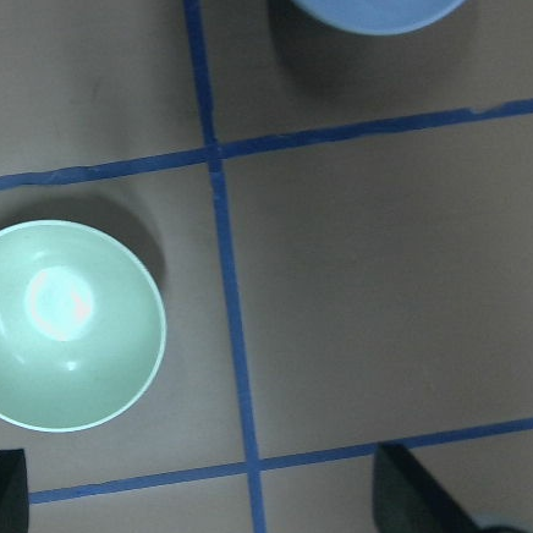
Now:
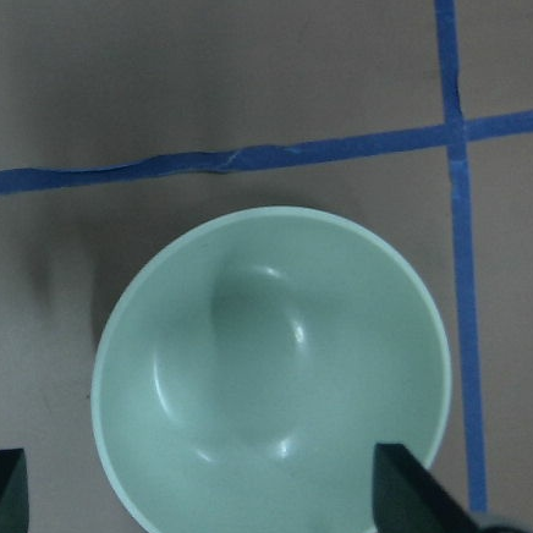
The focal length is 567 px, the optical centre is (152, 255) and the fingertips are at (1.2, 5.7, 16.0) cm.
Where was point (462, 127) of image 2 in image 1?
[218, 149]
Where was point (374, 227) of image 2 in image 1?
[158, 219]
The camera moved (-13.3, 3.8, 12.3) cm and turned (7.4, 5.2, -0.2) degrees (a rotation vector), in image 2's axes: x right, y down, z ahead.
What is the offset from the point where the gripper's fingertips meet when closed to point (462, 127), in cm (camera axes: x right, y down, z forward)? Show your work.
Match in image 1: (218, 149)
Lens distortion: small
Corrected for the turn = (218, 149) rotated by (-7.4, -5.2, 0.2) degrees = (166, 224)
Shift in x = 166 − 462 = -296 px
Pixels from centre = 166 − 152 = 14 px
Depth = (focal length × move right − pixels from centre × move ahead) / shift = (567 × (-13.3) − 14 × 12.3) / (-296) = (-7541.1 − 172.2) / (-296) = -7713.3 / (-296) = 26.1 cm
Right of the camera = (x − centre x) × depth / focal length = (462 − 152) × 26.1 / 567 = 14.3 cm
Down from the camera = (y − centre y) × depth / focal length = (127 − 255) × 26.1 / 567 = -5.9 cm
Offset = (right, down, depth) − fingertips = (14.3, -5.9, 26.1) − (1.2, 5.7, 16.0) = (13.1, -11.6, 10.1) cm
Would the fingertips close on that exact spot? no
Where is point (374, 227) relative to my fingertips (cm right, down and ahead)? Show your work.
Match in image 1: (158, 219)
Lens distortion: small
Corrected for the turn = (158, 219) rotated by (-7.4, -5.2, 0.2) degrees = (106, 292)
Shift in x = 106 − 374 = -268 px
Pixels from centre = 106 − 152 = -46 px
Depth = (focal length × move right − pixels from centre × move ahead) / shift = (567 × (-13.3) − (-46) × 12.3) / (-268) = (-7541.1 − (-565.8)) / (-268) = -6975.3 / (-268) = 26.0 cm
Right of the camera = (x − centre x) × depth / focal length = (374 − 152) × 26.0 / 567 = 10.2 cm
Down from the camera = (y − centre y) × depth / focal length = (227 − 255) × 26.0 / 567 = -1.3 cm
Offset = (right, down, depth) − fingertips = (10.2, -1.3, 26.0) − (1.2, 5.7, 16.0) = (9.0, -7.0, 10.0) cm
Would the fingertips close on that exact spot? no
